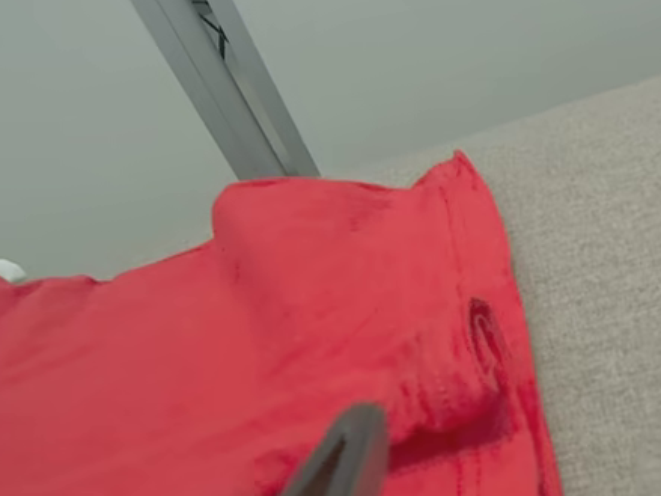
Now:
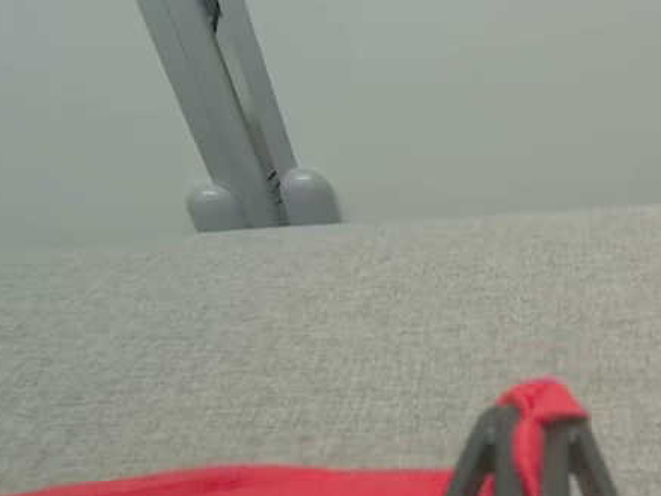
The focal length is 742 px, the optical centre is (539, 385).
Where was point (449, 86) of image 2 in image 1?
[434, 78]
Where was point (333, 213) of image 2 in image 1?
hidden
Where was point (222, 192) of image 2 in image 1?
hidden
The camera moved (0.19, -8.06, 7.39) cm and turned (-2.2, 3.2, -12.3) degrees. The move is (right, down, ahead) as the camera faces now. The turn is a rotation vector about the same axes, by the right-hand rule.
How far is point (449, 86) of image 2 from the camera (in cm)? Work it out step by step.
Same point in image 1: (434, 78)
Lens distortion: small
Corrected for the turn = (434, 78) rotated by (2.2, -3.2, 12.3) degrees = (462, 22)
Parallax in y = 22 − 86 = -64 px
Pixels from centre = 22 − 385 = -363 px
Depth = (focal length × move down − pixels from centre × move ahead) ÷ parallax = (742 × (-8.06) − (-363) × 7.39) ÷ (-64) = (-5980.52 − (-2682.57)) ÷ (-64) = -3297.95 ÷ (-64) = 51.5 cm
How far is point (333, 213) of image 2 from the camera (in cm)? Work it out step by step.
Same point in image 1: hidden, so can't triangulate
Depth ≈ 58.5 cm
